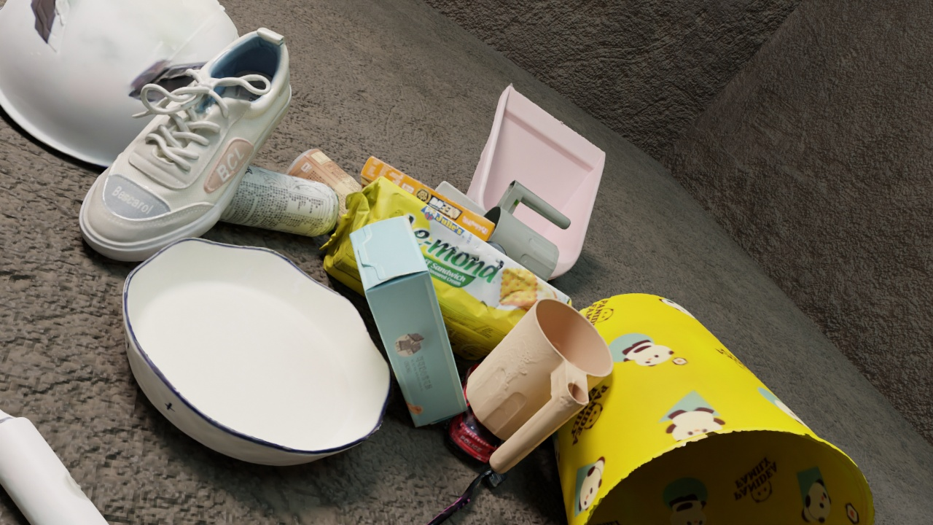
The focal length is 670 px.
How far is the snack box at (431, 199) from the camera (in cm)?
74.3
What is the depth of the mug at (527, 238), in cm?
90.8
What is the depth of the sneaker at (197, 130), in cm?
54.4
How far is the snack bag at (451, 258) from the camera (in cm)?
65.6
